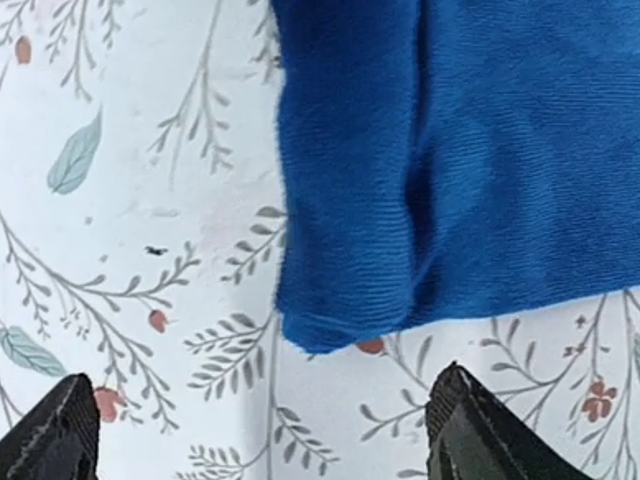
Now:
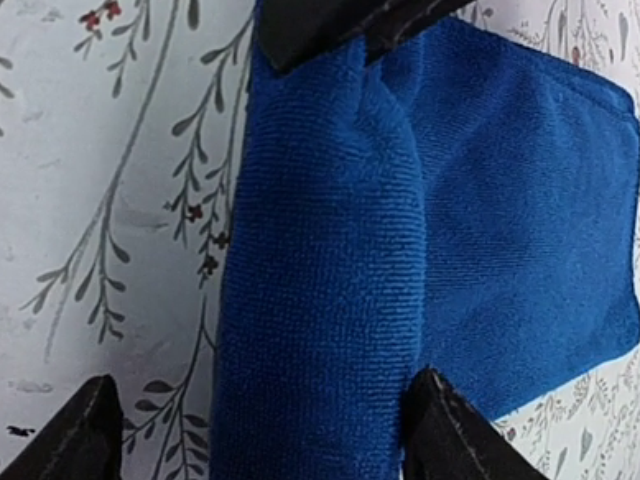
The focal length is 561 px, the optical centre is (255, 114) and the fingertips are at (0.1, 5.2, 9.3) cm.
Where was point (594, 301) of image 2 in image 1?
out of view
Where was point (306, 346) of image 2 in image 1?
[317, 131]
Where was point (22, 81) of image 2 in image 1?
out of view
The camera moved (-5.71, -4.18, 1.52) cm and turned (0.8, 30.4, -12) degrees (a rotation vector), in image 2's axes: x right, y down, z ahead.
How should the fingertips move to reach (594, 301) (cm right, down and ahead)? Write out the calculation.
In image 1: out of view, so can't triangulate
Depth by eye ≈ 22.8 cm
Right of the camera ≈ 16.5 cm
Down from the camera ≈ 9.1 cm
From the fingertips = (right, down, depth) - fingertips = (16.5, 9.1, 22.8) - (0.1, 5.2, 9.3) = (16.4, 3.9, 13.5) cm
Between the fingers? no
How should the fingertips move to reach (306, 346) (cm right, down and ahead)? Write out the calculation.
In image 1: (317, 131)
Lens distortion: large, but it mostly cancels out here
With the camera's turn undone = (317, 131) rotated by (-0.8, -30.4, 12) degrees = (0, 121)
Disparity in x = 0 - 306 = -306 px
Pixels from centre = 0 - 255 = -255 px
Depth = (focal length × move right - pixels from centre × move ahead) / disparity = (561 × (-5.71) - (-255) × 1.52) / (-306) = (-3203.31 - (-387.6)) / (-306) = -2815.71 / (-306) = 9.2 cm
Right of the camera ≈ 0.9 cm
Down from the camera ≈ 4.0 cm
From the fingertips = (right, down, depth) - fingertips = (0.9, 4.0, 9.2) - (0.1, 5.2, 9.3) = (0.8, -1.2, -0.1) cm
Between the fingers? maybe
